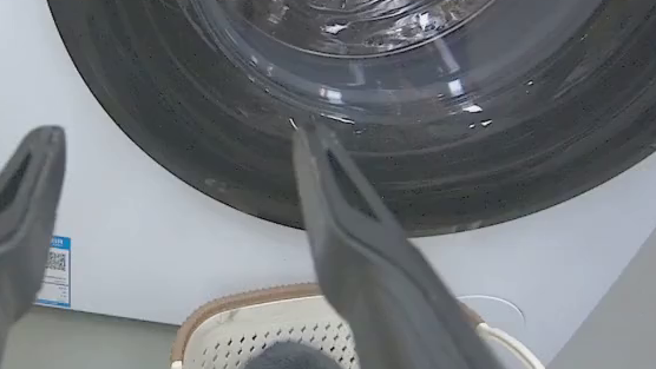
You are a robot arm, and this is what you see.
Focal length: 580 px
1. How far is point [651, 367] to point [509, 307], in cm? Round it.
30cm or so.
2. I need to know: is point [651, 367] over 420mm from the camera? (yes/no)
yes
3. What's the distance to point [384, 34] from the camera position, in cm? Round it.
Roughly 49cm.
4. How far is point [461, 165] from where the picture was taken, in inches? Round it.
That's 19in.
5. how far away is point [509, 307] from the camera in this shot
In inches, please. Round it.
I'd say 26in.
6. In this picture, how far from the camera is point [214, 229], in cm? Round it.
55cm from the camera.
